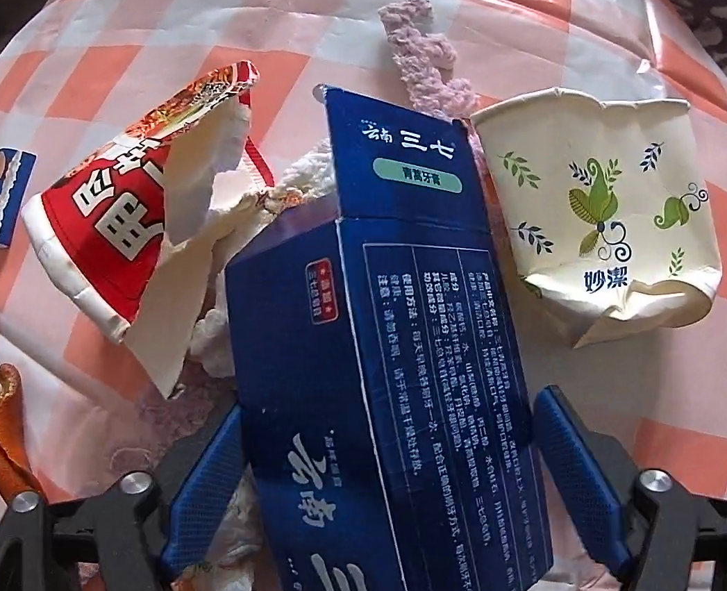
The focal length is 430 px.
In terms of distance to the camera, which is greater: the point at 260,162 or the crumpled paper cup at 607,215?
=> That's the point at 260,162.
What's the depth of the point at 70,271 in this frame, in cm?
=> About 9.1 cm from the camera.
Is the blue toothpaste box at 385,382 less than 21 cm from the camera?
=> yep
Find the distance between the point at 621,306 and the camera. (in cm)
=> 10.5 cm.
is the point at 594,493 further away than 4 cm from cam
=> yep
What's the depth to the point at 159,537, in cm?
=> Roughly 6.4 cm.
